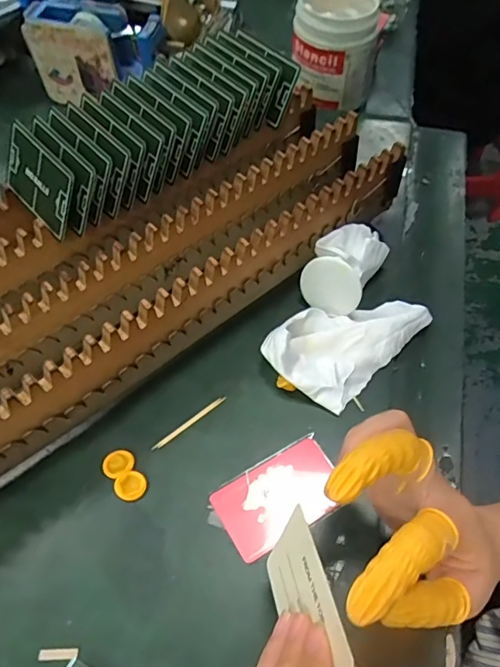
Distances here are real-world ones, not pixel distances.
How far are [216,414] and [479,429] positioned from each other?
0.986 metres

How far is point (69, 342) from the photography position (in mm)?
375

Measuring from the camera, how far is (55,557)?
1.034 feet

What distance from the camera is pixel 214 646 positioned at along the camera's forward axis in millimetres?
281

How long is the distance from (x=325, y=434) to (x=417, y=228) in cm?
24.8

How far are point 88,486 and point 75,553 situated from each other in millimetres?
45

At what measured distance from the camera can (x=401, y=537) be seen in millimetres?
191

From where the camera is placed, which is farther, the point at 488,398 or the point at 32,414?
the point at 488,398

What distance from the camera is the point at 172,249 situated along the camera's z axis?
0.394 meters

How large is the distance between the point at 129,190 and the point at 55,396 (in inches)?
6.64

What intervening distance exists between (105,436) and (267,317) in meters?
0.160

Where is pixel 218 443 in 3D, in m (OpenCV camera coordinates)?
(-0.022, 0.084, 0.359)

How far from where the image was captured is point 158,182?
1.349ft

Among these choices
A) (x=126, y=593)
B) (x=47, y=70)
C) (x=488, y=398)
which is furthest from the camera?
(x=488, y=398)

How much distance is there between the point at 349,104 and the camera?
61.1 centimetres

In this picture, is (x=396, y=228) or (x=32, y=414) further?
(x=396, y=228)

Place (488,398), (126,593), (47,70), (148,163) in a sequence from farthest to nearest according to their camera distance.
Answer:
(488,398) → (47,70) → (148,163) → (126,593)

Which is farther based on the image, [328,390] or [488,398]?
[488,398]

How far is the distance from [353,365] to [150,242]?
0.179m

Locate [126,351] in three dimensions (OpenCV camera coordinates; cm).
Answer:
(-8.2, 1.5, 34.1)

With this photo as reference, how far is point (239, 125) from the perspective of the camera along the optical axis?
0.432 metres

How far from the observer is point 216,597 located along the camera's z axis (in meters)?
0.298

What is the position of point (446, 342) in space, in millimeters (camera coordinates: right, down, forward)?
(173, 9, 415)
